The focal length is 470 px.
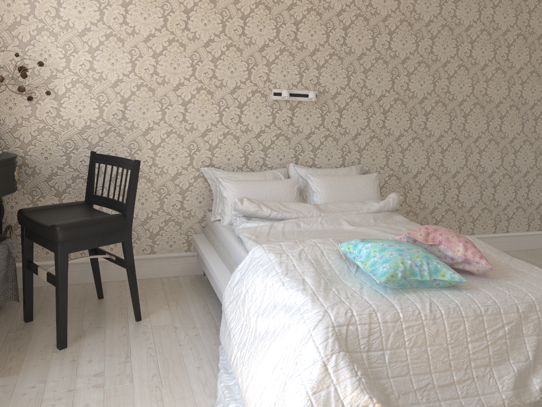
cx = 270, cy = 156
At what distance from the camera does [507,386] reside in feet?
5.13

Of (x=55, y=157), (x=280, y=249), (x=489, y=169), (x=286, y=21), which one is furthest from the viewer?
(x=489, y=169)

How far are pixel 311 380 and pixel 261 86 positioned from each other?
213cm

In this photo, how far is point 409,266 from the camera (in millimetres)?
1720

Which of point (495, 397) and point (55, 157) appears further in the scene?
point (55, 157)

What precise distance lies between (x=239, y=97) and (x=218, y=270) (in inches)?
46.7

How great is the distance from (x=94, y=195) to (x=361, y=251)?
4.97ft

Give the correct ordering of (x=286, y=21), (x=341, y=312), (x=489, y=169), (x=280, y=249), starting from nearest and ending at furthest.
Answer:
(x=341, y=312), (x=280, y=249), (x=286, y=21), (x=489, y=169)

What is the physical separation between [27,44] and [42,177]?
77 centimetres

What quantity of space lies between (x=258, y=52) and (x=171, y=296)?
1.64 m

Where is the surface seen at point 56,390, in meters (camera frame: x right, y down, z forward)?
(-0.85, 0.93, 1.85)

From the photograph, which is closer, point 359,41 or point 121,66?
point 121,66

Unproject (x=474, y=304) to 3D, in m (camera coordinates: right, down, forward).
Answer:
(0.72, 0.53, 1.66)

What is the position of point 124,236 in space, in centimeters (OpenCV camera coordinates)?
(-73, 40, 232)

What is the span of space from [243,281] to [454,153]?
8.02 ft

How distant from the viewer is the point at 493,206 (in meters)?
3.94

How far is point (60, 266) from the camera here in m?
2.09

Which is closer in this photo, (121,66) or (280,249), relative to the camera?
(280,249)

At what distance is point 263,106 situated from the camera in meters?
3.17

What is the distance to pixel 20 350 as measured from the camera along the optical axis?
212 cm

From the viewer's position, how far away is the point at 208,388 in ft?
6.26

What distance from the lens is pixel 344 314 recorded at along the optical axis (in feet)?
4.97

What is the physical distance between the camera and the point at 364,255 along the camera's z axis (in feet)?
6.10
